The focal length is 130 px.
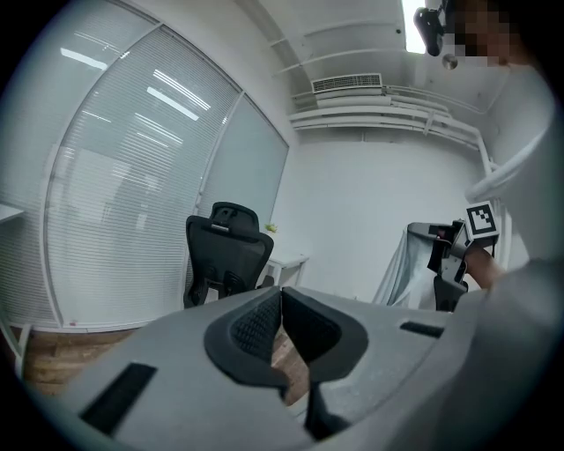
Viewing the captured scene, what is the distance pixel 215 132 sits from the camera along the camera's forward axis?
0.99 metres

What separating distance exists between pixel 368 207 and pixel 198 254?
1937 millimetres

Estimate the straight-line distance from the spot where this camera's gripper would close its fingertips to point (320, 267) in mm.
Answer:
1824

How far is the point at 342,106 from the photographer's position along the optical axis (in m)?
1.39

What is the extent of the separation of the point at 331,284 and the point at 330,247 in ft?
1.73

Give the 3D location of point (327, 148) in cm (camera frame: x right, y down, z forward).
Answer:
(75.6, -127.5, 200.9)

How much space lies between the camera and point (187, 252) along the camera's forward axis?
38.45 inches

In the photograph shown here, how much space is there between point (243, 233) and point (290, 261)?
0.88 meters

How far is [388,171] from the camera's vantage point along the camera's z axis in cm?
154.0

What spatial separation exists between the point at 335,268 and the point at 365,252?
449 mm

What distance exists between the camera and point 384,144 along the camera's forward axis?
62.54 inches

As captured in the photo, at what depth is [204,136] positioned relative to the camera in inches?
35.92

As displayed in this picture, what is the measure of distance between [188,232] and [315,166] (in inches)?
78.78

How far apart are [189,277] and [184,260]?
179 mm

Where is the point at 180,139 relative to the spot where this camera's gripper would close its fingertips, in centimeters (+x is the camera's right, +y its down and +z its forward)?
(-78.4, -69.4, 65.1)

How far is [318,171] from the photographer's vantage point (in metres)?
2.01

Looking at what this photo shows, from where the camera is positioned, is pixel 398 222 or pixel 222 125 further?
pixel 398 222

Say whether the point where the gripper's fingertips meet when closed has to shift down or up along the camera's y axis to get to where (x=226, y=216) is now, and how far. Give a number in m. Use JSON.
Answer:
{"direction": "up", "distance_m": 0.090}

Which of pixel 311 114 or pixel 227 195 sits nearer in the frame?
pixel 227 195

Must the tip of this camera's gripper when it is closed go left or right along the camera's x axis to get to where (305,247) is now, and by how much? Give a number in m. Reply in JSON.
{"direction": "right", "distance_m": 0.324}

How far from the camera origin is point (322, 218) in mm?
1859

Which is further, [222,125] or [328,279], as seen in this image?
[328,279]

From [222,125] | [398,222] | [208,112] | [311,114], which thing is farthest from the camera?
[311,114]

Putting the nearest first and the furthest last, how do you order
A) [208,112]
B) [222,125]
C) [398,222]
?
1. [208,112]
2. [222,125]
3. [398,222]

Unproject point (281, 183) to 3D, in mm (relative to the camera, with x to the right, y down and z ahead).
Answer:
(-15, -621, 2005)

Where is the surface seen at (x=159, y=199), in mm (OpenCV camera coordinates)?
(-882, -175, 749)

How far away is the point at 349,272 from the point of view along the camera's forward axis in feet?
5.23
